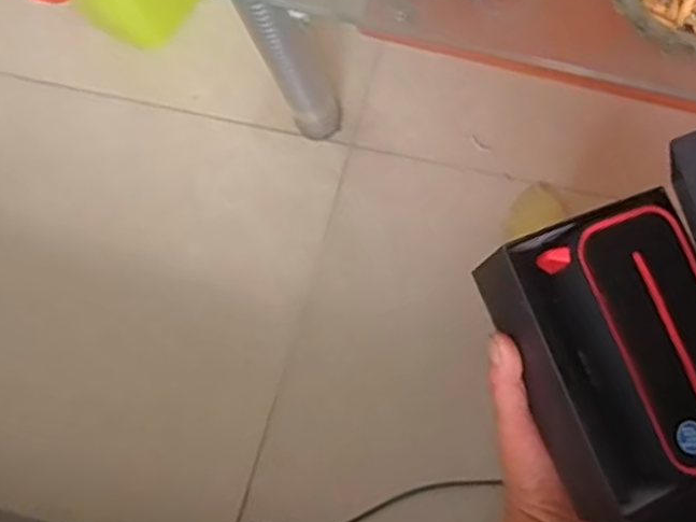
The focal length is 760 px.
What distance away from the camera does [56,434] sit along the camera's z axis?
103.3 cm

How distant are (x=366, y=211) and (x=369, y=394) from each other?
24.7cm

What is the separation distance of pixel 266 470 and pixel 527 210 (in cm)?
45.6

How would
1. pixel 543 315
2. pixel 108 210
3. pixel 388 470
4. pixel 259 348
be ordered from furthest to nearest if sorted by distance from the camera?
pixel 108 210, pixel 259 348, pixel 388 470, pixel 543 315

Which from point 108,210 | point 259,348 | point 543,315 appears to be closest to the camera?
point 543,315

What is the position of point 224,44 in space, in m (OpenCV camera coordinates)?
(-0.171, -0.316, 1.154)

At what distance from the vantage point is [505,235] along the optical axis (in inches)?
38.48

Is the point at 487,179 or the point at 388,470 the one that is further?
the point at 487,179

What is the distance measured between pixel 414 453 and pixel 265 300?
27.5 centimetres

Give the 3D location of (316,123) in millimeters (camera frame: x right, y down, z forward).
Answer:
(-35, -186, 1045)

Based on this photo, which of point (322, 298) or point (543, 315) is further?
point (322, 298)

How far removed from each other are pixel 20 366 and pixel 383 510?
1.653 feet

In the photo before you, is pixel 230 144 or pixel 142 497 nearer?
pixel 142 497

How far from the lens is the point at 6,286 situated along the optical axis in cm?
109.9

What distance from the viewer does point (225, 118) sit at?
43.87 inches

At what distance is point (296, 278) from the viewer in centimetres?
101.6

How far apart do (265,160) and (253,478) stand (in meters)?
0.417

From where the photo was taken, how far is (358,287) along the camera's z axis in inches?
39.48

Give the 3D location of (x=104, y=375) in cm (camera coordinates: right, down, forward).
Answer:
(-29.8, 14.4, 104.7)

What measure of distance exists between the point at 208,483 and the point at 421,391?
275mm

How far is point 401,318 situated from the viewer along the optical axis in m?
0.980

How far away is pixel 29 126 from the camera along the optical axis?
117.7 centimetres

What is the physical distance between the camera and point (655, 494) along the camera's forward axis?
384mm
